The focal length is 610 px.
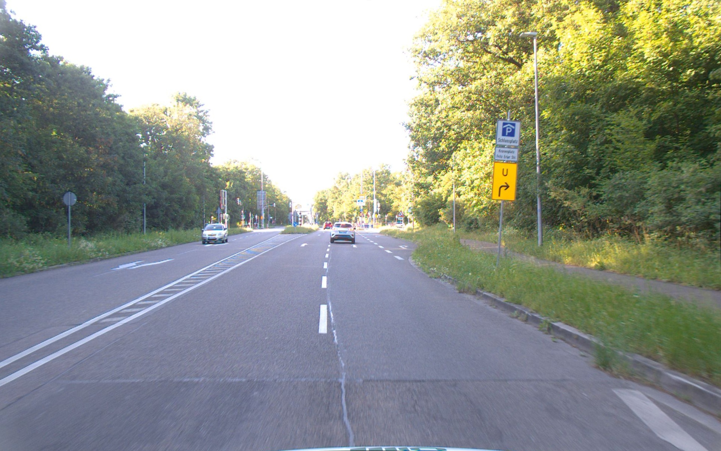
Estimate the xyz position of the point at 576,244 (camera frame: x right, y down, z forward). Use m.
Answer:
(7.64, 0.79, 22.10)

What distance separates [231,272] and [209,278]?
210 cm

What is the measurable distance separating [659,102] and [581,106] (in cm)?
288

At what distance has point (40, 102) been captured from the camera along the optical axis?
1751 inches

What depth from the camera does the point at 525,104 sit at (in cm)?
3094

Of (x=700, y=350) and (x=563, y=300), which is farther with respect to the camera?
(x=563, y=300)

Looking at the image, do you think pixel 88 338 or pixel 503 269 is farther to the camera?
pixel 503 269

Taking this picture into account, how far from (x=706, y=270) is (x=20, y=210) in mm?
38312

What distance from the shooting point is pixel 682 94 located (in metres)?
22.0

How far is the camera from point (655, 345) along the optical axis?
261 inches

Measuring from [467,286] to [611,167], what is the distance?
37.2ft

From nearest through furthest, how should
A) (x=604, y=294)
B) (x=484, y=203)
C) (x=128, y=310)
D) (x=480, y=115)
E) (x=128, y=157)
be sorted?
(x=604, y=294) → (x=128, y=310) → (x=480, y=115) → (x=484, y=203) → (x=128, y=157)

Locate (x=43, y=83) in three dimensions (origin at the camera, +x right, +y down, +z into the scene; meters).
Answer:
(-20.55, -8.38, 38.56)

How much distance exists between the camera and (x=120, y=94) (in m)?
53.7

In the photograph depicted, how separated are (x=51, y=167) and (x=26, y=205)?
2.81 m

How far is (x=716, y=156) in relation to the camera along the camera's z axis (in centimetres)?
1763

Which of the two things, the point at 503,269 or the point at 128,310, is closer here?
the point at 128,310

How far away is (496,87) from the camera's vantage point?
105 feet

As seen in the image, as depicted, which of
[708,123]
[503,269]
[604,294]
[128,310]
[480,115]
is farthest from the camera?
[480,115]

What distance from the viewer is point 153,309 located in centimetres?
1016

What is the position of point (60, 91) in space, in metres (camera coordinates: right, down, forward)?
(-22.54, -9.18, 44.70)

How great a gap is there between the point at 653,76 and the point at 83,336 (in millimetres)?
20717

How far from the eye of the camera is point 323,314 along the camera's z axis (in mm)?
9976
